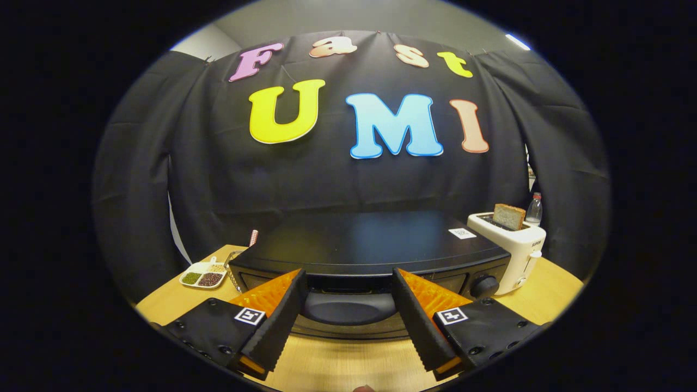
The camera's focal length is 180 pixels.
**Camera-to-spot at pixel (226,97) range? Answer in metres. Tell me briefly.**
0.504 m.

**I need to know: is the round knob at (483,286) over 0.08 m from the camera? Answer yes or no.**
Yes

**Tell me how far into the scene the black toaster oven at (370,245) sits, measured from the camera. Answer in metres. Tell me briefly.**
0.206 m, roughly.

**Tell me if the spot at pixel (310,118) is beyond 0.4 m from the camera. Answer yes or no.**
Yes

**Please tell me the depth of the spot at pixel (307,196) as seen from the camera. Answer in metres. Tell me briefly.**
Roughly 0.590 m.

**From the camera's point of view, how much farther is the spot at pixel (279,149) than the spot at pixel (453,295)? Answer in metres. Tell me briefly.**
Just about 0.474 m.

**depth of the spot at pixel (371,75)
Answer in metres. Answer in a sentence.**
I'd estimate 0.537 m.

